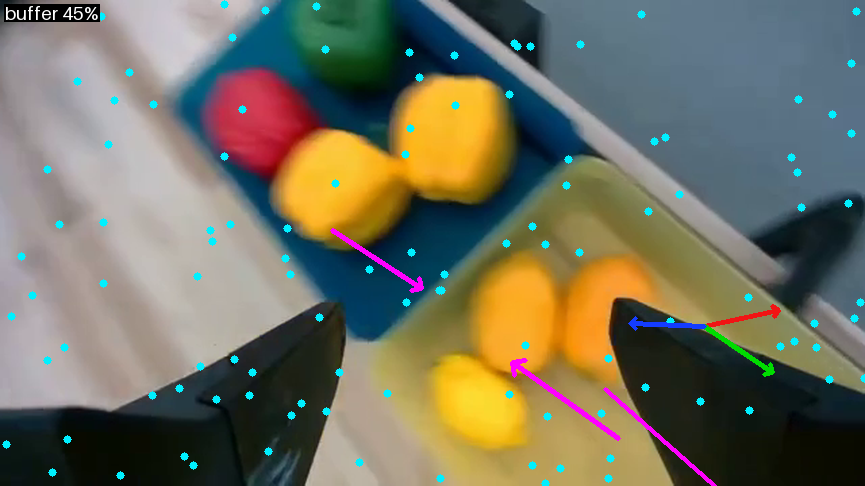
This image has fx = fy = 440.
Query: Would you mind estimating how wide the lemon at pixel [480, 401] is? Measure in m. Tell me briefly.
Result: 0.043 metres or so.
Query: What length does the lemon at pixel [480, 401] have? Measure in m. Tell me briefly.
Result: 0.069 metres or so.
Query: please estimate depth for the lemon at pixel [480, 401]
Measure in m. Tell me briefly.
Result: Maybe 0.252 metres.
